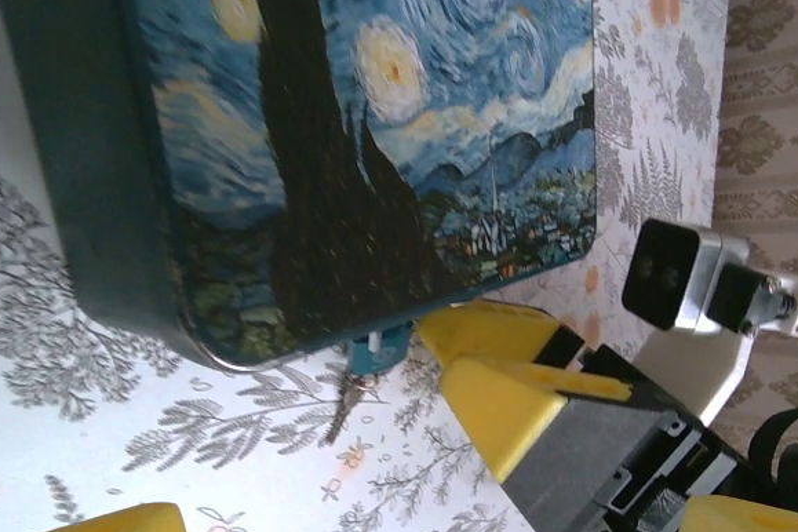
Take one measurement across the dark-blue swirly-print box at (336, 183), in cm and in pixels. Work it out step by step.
True size ≈ 18.0 cm
Endpoints: (47, 183), (594, 183)
Size in pixels = 594 - 47 = 547 px
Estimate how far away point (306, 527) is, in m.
0.215
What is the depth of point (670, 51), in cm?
47.4
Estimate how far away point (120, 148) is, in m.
0.098
